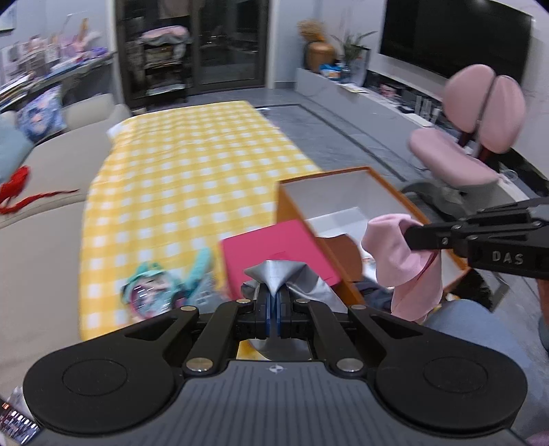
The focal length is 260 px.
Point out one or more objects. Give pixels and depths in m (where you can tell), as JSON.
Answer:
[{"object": "orange box", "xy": [387, 185], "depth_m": 0.466}, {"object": "yellow checked table", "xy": [185, 172], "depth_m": 0.636}, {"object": "teal patterned cloth", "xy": [161, 280], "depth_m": 0.352}, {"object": "pink chair", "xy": [470, 137]}, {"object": "grey cloth", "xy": [274, 272], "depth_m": 0.143}]

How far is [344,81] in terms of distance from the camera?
1.980 meters

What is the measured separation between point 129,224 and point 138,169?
22.9 cm

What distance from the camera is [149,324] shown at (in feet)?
0.249

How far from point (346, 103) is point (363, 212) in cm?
181.6

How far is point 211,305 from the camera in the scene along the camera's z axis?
33.5 centimetres

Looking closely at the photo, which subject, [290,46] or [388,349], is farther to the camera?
[290,46]

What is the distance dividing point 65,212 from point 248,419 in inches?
29.45

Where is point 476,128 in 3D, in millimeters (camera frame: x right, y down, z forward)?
(926, -469, 851)

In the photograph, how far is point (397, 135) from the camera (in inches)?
63.37

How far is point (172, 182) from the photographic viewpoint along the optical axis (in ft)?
1.982

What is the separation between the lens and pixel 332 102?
7.022 ft

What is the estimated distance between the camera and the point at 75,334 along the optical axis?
31.1 cm

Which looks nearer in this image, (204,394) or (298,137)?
(204,394)

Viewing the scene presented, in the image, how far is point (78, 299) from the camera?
35.6 centimetres

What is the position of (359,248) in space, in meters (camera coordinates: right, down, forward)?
(0.160, 0.037, 0.476)

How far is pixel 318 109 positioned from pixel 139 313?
234.8 centimetres

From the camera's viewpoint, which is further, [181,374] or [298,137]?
[298,137]
